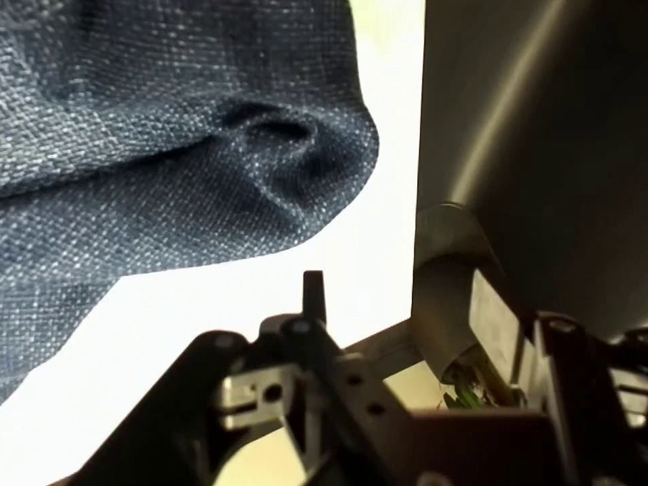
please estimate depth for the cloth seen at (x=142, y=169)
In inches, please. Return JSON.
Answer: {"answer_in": 8.7}
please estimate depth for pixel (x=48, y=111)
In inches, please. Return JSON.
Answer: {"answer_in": 7.4}
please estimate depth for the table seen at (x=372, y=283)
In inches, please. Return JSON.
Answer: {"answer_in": 16.7}
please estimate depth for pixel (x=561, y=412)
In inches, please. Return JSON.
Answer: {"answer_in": 3.5}
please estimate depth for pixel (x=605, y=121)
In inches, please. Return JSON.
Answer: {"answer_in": 23.8}
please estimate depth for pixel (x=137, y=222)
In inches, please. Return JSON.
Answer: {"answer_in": 8.4}
